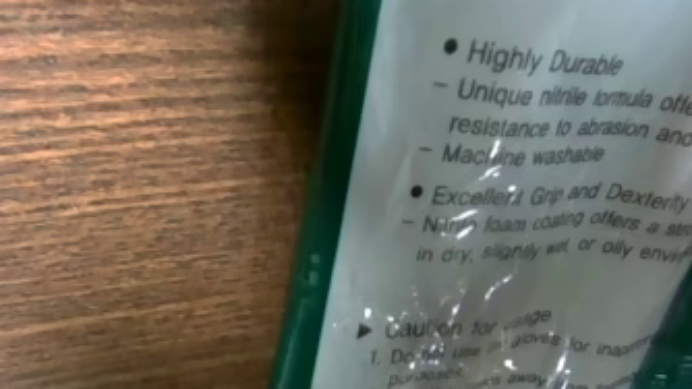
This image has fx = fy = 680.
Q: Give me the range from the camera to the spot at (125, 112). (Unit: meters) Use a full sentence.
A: Relative to the camera, the spot at (125, 112) sits at a depth of 0.069 m.
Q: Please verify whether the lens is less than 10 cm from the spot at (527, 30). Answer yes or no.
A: Yes
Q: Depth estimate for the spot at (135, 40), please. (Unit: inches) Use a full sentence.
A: Along the camera's viewing axis, the spot at (135, 40) is 2.6 in out.
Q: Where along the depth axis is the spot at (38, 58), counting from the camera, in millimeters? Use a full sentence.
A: The distance between the lens and the spot at (38, 58) is 64 mm.
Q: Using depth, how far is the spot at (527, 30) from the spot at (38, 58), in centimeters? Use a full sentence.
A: The vector from the spot at (527, 30) to the spot at (38, 58) has a length of 4.9 cm.
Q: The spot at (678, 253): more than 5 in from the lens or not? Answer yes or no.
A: No
